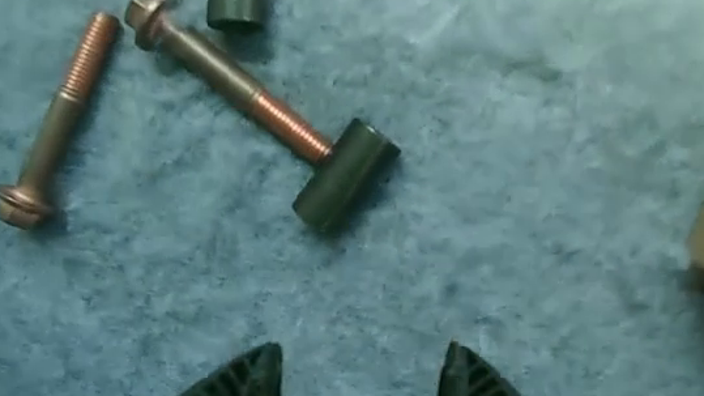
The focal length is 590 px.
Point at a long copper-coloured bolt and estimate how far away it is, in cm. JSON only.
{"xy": [26, 205], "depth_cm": 19.2}
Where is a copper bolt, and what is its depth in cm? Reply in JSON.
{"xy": [197, 52], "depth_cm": 18.2}
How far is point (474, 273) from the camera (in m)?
0.186
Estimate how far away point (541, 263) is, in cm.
18.2
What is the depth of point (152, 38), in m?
0.182
